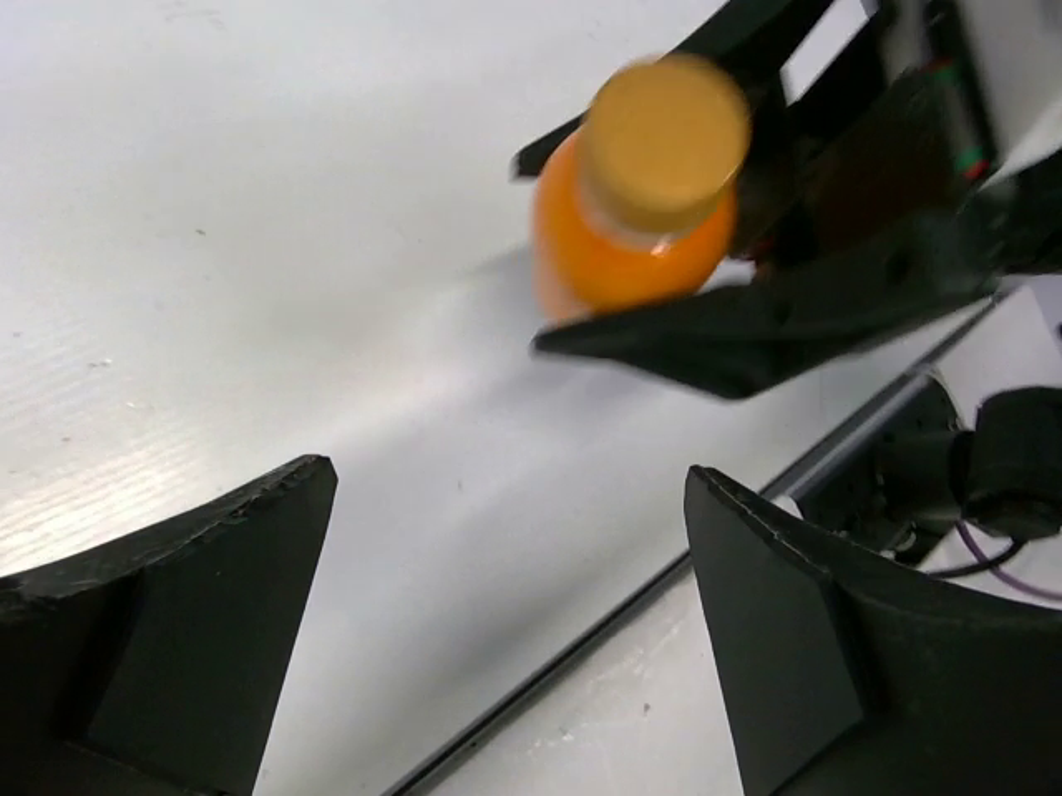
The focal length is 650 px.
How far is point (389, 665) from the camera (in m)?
0.319
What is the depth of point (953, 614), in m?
0.063
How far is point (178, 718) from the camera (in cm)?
8.7
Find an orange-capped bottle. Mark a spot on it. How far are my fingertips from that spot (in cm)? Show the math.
Where the fingertips would meet: pixel (504, 477), depth: about 14.9 cm
Orange-capped bottle: pixel (636, 199), depth: about 15.6 cm
Ahead = object depth - fingertip depth = 15.6 - 14.9 = 0.7 cm
Right of the fingertips: about 3.1 cm
Down from the fingertips: about -6.6 cm
Distance = sqrt(ahead^2 + right^2 + down^2) = sqrt(0.7^2 + 3.1^2 + (-6.6)^2) = 7.3 cm
